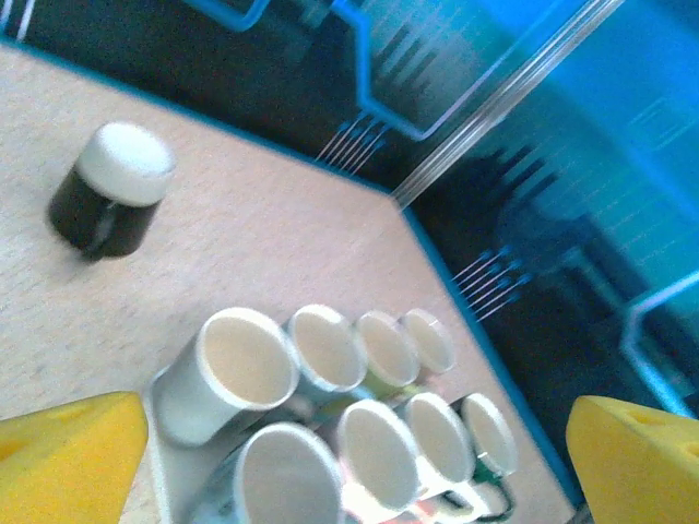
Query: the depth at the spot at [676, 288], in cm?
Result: 68.3 centimetres
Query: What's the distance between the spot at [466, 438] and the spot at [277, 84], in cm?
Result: 60.6 centimetres
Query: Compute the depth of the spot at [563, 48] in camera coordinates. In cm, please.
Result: 84.1 centimetres
